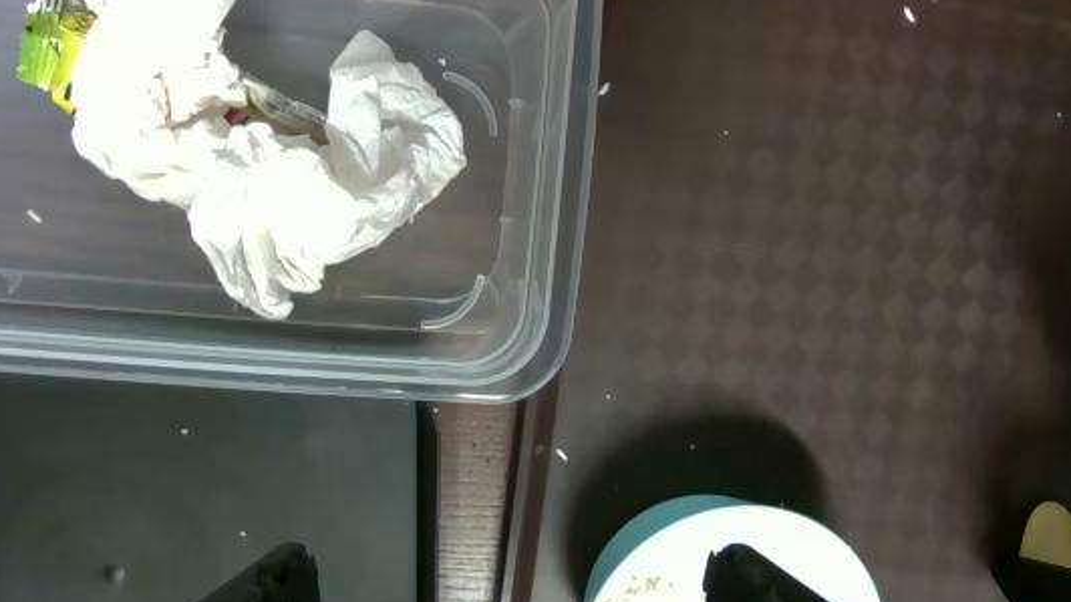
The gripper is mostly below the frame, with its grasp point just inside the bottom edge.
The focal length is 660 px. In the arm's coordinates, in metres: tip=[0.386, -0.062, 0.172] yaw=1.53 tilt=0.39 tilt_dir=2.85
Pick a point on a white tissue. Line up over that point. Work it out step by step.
White tissue: at (292, 202)
Where the gripper would land: (463, 393)
Gap right in the picture ≈ -0.054 m
Gap up in the picture ≈ 0.068 m
Picture right, in the arm's axes = (cos(yaw), sin(yaw)) = (cos(1.53), sin(1.53)) = (0.041, 0.999)
Picture up, in the arm's axes = (-sin(yaw), cos(yaw)) = (-0.999, 0.041)
Move = gap right × picture right + gap up × picture up = -0.054 × (0.041, 0.999) + 0.068 × (-0.999, 0.041) = (-0.070, -0.051) m
Target = tip + move = (0.386, -0.062) + (-0.070, -0.051) = (0.316, -0.113) m
Length of the move = √((-0.070)² + (-0.051)²) = 0.087 m
Lined up already (within 0.02 m)? 0.087 ≥ 0.02, so no
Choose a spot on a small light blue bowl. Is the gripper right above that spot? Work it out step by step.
Small light blue bowl: at (848, 588)
Where the gripper would land: (463, 393)
Gap right in the picture ≈ 0.147 m
Gap up in the picture ≈ -0.071 m
Picture right, in the arm's axes = (cos(yaw), sin(yaw)) = (cos(1.53), sin(1.53)) = (0.041, 0.999)
Picture up, in the arm's axes = (-sin(yaw), cos(yaw)) = (-0.999, 0.041)
Move = gap right × picture right + gap up × picture up = 0.147 × (0.041, 0.999) + (-0.071) × (-0.999, 0.041) = (0.077, 0.144) m
Target = tip + move = (0.386, -0.062) + (0.077, 0.144) = (0.463, 0.082) m
Length of the move = √(0.077² + 0.144²) = 0.163 m
Lined up (within 0.02 m)? 0.163 ≥ 0.02, so no
